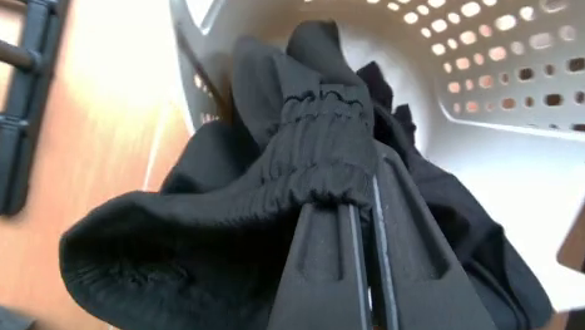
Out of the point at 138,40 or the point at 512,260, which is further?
the point at 138,40

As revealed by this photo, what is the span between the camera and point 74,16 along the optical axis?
0.576m

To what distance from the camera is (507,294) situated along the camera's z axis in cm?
33.0

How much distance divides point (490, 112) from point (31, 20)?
614 mm

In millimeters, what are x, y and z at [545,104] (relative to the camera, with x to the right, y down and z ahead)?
(295, -70, 446)

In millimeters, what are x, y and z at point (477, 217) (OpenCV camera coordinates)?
(161, 46, 337)

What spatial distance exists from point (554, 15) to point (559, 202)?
0.194m

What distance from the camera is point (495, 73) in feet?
1.637

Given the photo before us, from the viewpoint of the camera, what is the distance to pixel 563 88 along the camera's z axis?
0.419 m

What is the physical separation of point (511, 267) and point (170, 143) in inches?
18.80

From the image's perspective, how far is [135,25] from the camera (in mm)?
592

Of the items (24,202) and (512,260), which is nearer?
(512,260)

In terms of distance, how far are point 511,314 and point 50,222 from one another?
58.7 cm

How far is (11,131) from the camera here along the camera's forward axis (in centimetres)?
54.4

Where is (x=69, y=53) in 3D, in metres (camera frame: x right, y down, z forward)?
(-0.306, -0.154, 0.581)

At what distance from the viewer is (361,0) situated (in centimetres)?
53.3

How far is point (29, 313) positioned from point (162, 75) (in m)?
0.384

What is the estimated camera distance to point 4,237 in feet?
1.900

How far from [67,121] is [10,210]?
0.451 feet

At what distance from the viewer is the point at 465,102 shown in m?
0.559

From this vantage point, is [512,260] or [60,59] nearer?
[512,260]
